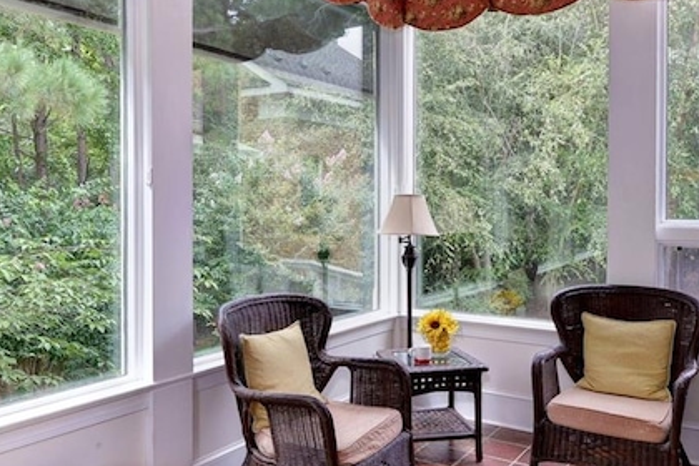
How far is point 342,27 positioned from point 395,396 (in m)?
2.29

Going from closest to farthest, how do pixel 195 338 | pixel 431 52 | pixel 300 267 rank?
pixel 195 338 < pixel 300 267 < pixel 431 52

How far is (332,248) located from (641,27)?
2.14 meters

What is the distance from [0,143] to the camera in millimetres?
2203

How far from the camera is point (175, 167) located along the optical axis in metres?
2.70

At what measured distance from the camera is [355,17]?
4.04m

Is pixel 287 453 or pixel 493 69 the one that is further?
pixel 493 69

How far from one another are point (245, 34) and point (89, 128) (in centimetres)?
105

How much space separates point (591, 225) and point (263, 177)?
1941 millimetres

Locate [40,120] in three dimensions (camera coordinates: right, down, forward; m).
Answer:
(-1.14, -0.41, 2.33)

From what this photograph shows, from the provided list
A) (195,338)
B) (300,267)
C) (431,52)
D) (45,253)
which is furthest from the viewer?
(431,52)

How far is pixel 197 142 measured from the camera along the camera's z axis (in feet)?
9.57

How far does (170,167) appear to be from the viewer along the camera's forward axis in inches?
105

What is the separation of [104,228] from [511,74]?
8.68 ft

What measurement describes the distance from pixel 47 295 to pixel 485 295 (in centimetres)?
267

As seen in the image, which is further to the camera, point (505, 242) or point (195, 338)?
point (505, 242)

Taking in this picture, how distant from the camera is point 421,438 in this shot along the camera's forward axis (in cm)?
343

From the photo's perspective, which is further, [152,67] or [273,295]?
[273,295]

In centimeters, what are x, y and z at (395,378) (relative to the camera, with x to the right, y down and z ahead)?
(22, 69, 295)

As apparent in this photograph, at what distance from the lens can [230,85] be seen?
122 inches

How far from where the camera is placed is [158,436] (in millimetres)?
2629

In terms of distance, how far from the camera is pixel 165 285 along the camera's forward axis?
2.66 metres

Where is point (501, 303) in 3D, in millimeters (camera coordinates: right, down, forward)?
(983, 457, 4023)
